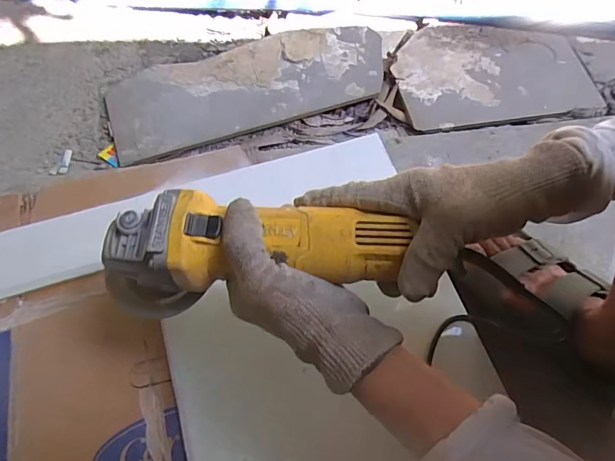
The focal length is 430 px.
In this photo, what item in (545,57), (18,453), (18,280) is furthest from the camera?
(545,57)

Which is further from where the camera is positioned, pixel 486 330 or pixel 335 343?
pixel 486 330

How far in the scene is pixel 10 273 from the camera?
0.516 m

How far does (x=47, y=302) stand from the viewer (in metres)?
0.510

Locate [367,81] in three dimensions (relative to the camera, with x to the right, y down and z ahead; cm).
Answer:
(9.9, -24.3, 69.6)

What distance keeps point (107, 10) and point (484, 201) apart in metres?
0.790

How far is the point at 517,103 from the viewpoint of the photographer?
0.690 meters

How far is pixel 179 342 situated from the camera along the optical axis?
0.485m

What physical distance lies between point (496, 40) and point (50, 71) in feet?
2.502

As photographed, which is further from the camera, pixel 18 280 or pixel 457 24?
pixel 457 24

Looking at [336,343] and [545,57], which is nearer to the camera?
[336,343]

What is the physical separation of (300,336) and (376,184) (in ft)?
0.400

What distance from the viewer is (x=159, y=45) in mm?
745

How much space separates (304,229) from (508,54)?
634 millimetres

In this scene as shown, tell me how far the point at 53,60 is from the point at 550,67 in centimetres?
84.1

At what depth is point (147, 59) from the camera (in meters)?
0.717

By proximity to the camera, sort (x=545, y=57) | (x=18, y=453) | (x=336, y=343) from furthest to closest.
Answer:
(x=545, y=57) → (x=18, y=453) → (x=336, y=343)

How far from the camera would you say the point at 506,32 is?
2.499 feet

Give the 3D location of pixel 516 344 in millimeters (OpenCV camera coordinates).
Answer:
(231, 126, 467)

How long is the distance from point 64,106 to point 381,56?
0.517 metres

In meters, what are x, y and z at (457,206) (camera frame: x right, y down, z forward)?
(0.094, -0.015, 0.266)

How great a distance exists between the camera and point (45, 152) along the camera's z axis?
0.633 metres

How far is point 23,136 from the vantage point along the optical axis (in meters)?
0.647
